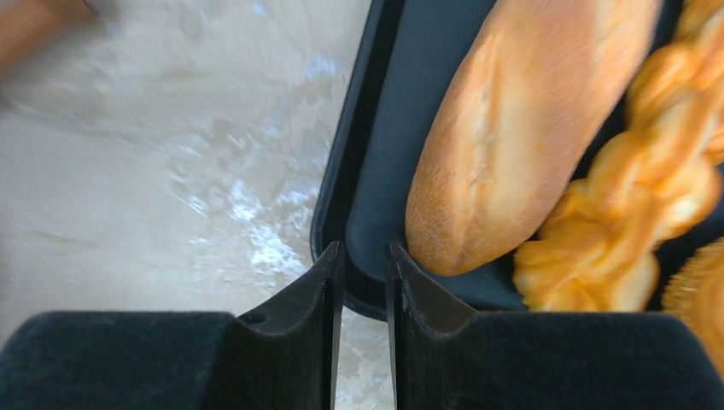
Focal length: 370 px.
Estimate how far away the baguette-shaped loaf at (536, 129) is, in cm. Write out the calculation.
Physical size ≈ 6.4 cm
Edge pixels: (452, 79), (582, 157)
Size in pixels = √((582 − 452)² + (157 − 79)²) = 152 px
Depth = focal length × physical size / size in pixels = 370 × 6.4 / 152 = 15.6 cm
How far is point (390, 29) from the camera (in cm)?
19.8
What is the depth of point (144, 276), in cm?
19.0
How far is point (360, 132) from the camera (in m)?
0.196
